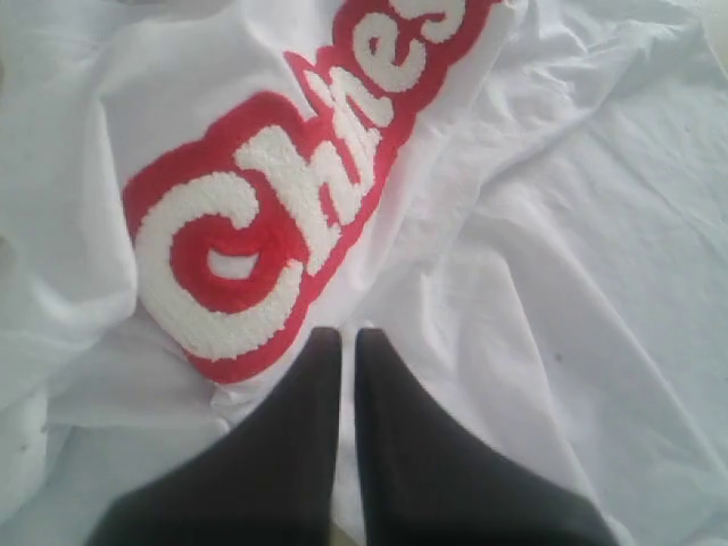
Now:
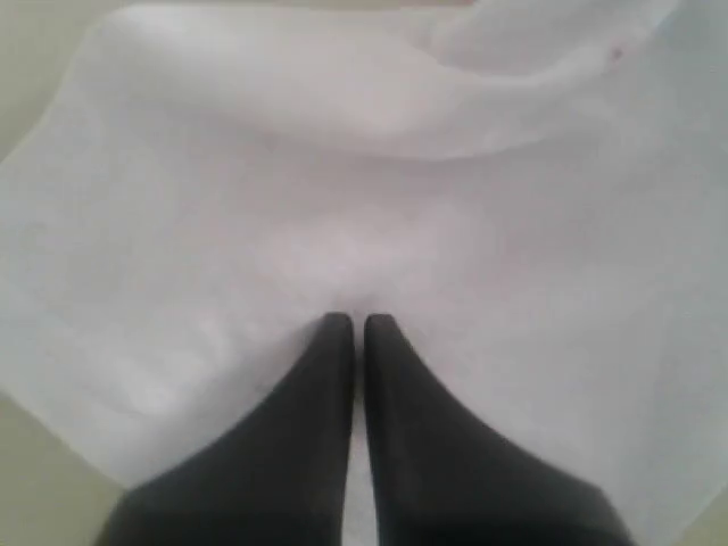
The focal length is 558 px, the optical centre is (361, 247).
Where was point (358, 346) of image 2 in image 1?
on the gripper
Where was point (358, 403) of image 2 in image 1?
on the gripper
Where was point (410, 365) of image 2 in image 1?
on the gripper
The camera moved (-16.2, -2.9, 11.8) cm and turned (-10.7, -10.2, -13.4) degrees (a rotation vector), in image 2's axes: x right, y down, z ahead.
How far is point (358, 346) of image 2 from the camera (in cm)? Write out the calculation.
In image 1: it moves with the camera, so can't triangulate
Depth by eye ~ 13.0 cm
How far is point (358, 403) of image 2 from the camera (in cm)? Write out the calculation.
In image 1: it moves with the camera, so can't triangulate
Depth by eye ~ 10.6 cm
